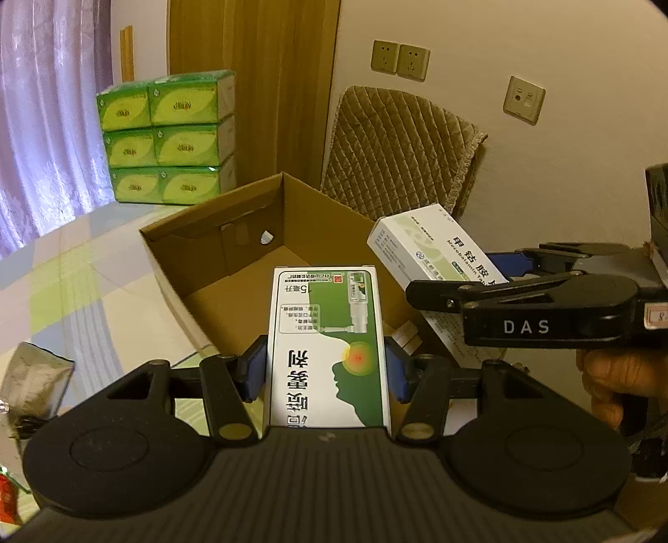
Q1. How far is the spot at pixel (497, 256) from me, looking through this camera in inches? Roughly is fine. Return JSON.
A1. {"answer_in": 9}

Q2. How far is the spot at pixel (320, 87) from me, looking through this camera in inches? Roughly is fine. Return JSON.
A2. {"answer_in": 33}

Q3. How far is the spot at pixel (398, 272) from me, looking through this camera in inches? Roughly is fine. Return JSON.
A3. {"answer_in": 8}

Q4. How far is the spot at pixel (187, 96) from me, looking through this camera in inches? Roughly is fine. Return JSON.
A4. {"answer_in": 17}

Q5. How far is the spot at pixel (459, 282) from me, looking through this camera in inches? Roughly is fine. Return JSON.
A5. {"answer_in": 6}

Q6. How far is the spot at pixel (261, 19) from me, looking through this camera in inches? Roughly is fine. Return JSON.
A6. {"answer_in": 22}

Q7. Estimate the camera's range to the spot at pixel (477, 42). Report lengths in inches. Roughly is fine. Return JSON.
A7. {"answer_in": 20}

